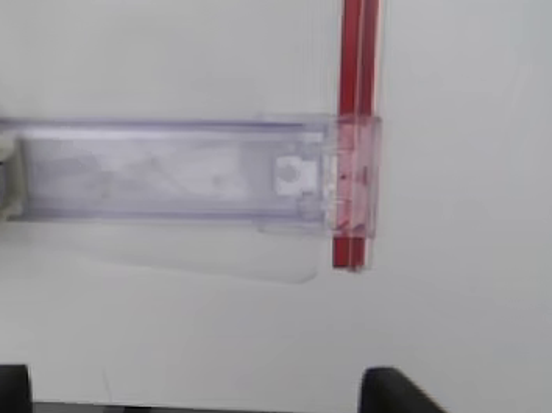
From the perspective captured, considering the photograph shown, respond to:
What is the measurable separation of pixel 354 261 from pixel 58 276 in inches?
3.92

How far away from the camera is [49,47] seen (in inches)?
8.99

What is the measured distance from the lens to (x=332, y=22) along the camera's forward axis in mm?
227

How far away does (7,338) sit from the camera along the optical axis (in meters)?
0.261

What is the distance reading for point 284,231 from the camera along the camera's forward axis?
248 millimetres

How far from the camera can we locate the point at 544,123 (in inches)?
9.35

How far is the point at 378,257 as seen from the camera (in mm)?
251

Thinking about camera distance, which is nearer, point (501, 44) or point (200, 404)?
point (501, 44)

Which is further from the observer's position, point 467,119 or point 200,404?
point 200,404

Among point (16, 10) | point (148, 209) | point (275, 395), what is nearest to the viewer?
point (16, 10)

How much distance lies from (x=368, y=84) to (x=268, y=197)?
4.6 centimetres

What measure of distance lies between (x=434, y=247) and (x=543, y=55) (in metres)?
0.065

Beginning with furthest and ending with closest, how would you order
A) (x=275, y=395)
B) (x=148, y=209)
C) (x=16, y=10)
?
1. (x=275, y=395)
2. (x=148, y=209)
3. (x=16, y=10)

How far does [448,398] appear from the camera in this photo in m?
0.268

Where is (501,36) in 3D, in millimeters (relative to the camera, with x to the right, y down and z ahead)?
(64, -49, 229)

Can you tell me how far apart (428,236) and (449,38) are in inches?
2.42

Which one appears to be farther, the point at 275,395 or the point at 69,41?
the point at 275,395

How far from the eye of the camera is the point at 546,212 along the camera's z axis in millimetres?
246

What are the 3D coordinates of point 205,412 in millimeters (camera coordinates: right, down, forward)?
(-26, 76, 279)

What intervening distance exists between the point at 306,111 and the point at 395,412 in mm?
144

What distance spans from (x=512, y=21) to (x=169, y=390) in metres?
0.163

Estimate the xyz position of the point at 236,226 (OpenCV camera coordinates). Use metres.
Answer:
(-0.013, 0.007, 0.247)

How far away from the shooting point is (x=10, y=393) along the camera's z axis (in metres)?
0.103
